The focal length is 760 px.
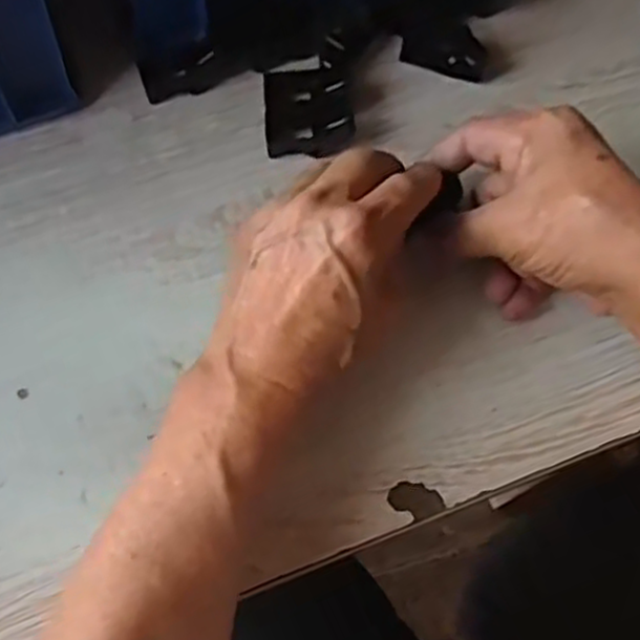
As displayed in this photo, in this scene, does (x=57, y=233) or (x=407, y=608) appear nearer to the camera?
(x=57, y=233)

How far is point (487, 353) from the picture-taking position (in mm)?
409

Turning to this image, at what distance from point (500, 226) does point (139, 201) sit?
0.651ft

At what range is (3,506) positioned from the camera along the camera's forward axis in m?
0.367

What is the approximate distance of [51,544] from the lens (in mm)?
358

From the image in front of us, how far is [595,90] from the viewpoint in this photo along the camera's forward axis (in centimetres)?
48.8

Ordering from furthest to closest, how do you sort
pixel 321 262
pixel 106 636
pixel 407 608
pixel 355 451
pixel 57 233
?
pixel 407 608 > pixel 57 233 > pixel 355 451 > pixel 321 262 > pixel 106 636

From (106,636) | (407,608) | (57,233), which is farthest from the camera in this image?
(407,608)

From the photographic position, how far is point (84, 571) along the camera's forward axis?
29.9 cm

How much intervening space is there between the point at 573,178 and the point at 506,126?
0.046m

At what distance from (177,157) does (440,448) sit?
0.221 m

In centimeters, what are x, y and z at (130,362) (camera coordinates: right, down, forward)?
(-10.1, 2.3, 39.7)

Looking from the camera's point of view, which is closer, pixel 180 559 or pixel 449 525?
pixel 180 559

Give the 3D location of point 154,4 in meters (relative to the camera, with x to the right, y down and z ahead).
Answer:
(-0.090, -0.167, 0.421)

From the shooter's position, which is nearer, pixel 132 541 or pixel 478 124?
pixel 132 541

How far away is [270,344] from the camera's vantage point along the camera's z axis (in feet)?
1.120

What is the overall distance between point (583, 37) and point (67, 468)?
39.5 centimetres

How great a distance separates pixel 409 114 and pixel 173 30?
14.3 cm

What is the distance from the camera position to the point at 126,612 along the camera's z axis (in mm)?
281

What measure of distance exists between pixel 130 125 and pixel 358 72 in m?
0.139

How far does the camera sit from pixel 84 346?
1.307 feet

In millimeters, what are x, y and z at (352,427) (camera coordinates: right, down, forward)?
(15, 55, 383)

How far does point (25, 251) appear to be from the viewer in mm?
416
